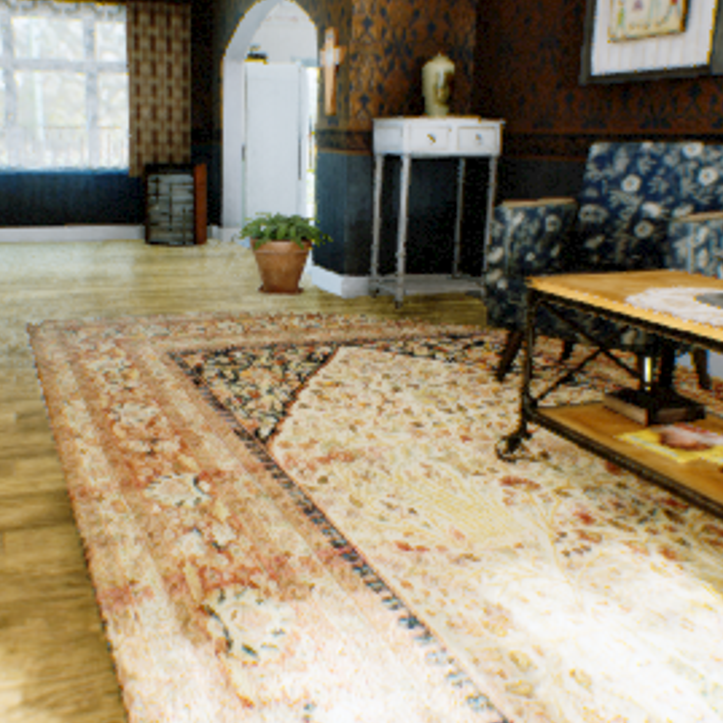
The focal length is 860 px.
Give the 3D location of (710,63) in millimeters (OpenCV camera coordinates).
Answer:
(1771, -1537, 4526)

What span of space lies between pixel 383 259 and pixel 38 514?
4.44 meters

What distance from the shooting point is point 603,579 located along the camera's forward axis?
2.47 m

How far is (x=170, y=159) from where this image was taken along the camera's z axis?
32.1 feet

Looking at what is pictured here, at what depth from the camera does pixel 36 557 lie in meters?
2.48

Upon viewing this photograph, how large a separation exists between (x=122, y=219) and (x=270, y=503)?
772 cm

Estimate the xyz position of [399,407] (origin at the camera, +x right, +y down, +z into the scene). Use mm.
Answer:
(154, 203, 3936)

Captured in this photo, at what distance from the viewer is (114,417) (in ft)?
11.9

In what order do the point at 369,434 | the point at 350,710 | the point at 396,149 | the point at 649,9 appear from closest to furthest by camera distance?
the point at 350,710 < the point at 369,434 < the point at 649,9 < the point at 396,149

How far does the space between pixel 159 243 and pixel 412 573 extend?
7.65 m

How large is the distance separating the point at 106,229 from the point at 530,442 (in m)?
7.46

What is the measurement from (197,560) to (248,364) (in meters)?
2.22

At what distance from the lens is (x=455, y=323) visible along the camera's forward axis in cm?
593

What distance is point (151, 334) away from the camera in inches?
205

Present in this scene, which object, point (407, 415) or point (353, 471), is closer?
point (353, 471)

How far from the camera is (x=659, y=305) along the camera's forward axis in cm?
266

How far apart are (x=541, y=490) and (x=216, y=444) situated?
124 centimetres

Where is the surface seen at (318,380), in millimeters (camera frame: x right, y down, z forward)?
(-233, 89, 4310)

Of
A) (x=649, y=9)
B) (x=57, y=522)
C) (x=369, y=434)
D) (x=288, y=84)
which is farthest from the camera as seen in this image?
(x=288, y=84)

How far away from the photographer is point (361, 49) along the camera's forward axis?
6323 millimetres

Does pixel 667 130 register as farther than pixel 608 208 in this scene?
Yes

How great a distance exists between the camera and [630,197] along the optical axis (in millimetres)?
4510

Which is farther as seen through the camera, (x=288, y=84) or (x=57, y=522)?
(x=288, y=84)
